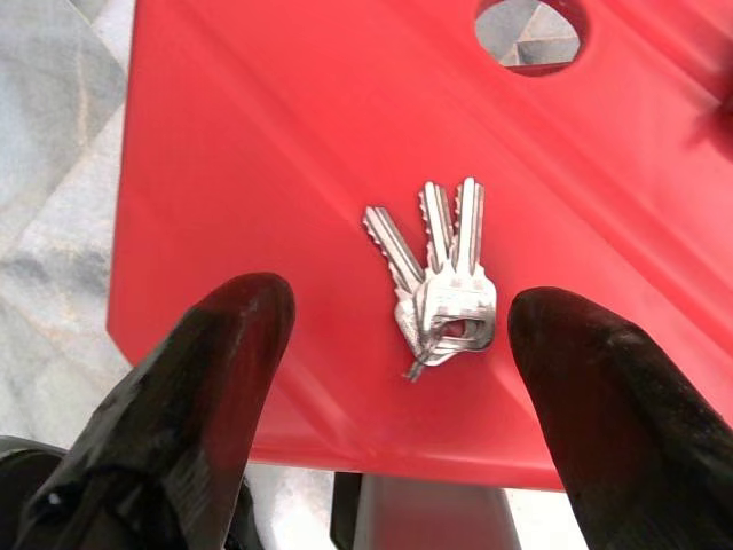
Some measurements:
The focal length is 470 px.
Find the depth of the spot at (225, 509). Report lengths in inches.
2.7 inches

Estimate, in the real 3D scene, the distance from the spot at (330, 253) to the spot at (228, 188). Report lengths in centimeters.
4.0 centimeters

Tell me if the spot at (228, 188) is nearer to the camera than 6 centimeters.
no

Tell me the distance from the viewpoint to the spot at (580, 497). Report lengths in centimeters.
7.3 centimeters

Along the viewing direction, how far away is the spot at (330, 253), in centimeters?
13.3 centimeters

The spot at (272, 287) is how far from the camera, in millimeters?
93 millimeters

